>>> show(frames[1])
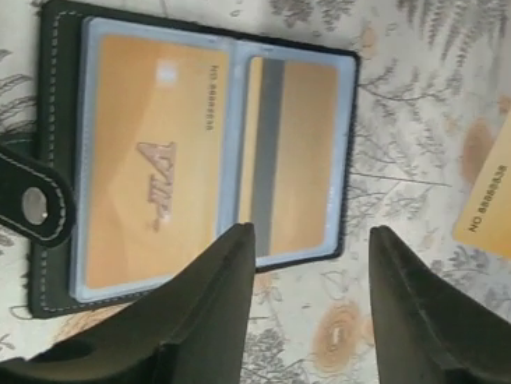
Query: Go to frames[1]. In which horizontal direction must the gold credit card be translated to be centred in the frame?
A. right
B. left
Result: A
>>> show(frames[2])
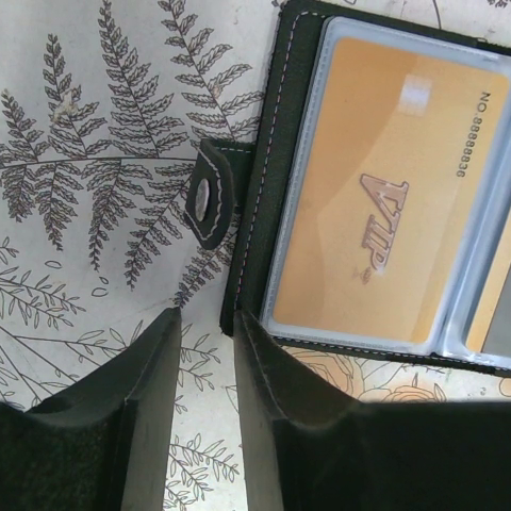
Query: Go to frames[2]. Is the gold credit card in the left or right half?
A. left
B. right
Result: B
